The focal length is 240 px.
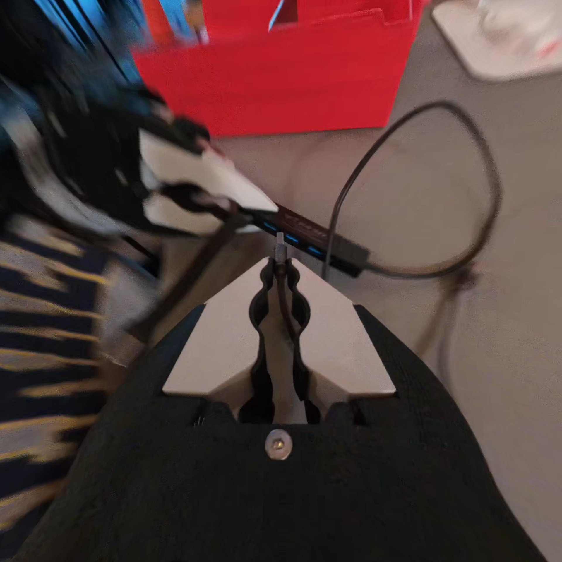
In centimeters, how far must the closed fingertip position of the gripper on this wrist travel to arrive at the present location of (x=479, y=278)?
15.5

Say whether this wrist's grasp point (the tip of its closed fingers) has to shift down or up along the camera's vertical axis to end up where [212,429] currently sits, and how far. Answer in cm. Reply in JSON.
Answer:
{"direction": "down", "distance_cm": 4.6}

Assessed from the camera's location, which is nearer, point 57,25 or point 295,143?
point 295,143

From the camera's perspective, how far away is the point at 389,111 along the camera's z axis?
260mm

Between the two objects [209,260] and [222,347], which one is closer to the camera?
[222,347]

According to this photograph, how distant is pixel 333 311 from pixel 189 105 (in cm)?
33.1

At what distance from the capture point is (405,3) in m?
0.250

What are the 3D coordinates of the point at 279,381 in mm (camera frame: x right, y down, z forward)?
(-1, 76, 177)

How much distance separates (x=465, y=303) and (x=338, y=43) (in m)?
0.246

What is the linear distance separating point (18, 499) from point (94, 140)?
0.771ft

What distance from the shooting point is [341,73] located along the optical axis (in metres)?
0.231

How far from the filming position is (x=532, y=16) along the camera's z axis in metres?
0.299

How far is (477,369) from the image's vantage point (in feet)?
0.509

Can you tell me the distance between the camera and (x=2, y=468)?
0.146 m

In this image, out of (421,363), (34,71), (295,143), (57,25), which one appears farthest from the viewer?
(57,25)

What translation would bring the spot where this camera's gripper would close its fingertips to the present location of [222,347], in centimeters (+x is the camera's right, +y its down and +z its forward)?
(-1.9, 3.5, -7.6)

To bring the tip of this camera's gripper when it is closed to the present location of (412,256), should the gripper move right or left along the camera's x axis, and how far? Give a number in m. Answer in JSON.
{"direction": "right", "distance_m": 0.112}

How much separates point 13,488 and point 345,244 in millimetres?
270

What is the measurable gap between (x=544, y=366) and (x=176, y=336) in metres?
0.216

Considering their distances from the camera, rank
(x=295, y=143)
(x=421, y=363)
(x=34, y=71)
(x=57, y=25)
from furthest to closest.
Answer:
1. (x=57, y=25)
2. (x=34, y=71)
3. (x=295, y=143)
4. (x=421, y=363)

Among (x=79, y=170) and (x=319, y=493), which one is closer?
(x=319, y=493)

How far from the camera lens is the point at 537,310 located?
16.3 cm

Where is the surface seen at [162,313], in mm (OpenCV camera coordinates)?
(-98, 27, 196)

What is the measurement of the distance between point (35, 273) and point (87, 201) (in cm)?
7.0

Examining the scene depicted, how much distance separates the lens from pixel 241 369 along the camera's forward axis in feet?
0.230

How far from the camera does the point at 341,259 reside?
17.0cm

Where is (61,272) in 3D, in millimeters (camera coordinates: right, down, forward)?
(-186, -7, 199)
